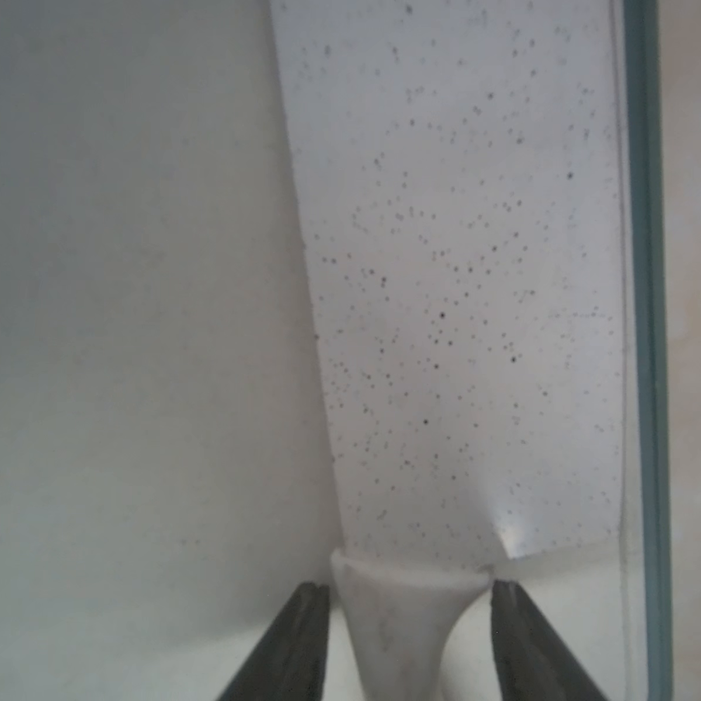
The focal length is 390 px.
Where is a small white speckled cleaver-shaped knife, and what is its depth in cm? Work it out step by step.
Pixel: (461, 305)
Endpoints: (318, 352), (624, 329)
Apparent span = √((624 - 318)² + (352 - 329)²) = 307 px
Real span ≈ 7.1 cm
Depth = focal length × real span / apparent span = 390 × 7.1 / 307 = 9.0 cm
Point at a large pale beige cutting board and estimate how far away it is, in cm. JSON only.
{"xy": [67, 305], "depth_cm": 7.9}
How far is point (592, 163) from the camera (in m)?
0.084
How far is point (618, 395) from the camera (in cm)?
9.5
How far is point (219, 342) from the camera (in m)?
0.083
